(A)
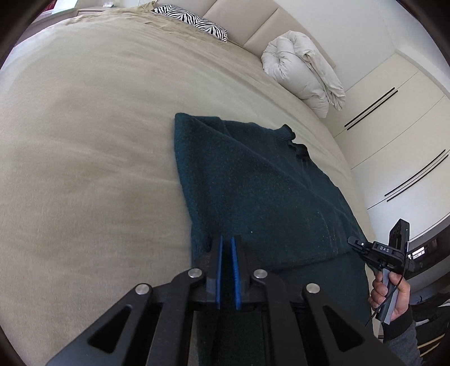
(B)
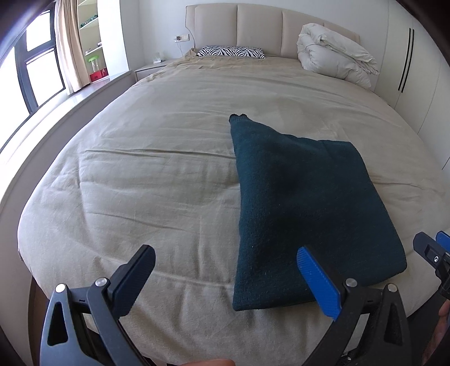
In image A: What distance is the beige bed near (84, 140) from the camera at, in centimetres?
8.9

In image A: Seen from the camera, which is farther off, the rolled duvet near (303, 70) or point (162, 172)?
rolled duvet near (303, 70)

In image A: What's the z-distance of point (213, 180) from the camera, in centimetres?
14.7

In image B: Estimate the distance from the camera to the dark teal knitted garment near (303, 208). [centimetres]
18.6

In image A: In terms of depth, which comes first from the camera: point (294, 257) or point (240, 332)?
point (240, 332)

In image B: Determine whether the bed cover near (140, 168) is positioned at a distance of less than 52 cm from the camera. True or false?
True.

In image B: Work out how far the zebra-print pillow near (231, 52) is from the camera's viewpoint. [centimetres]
114.7

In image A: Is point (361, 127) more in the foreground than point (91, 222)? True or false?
False.

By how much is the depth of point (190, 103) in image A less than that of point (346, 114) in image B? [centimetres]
26.2

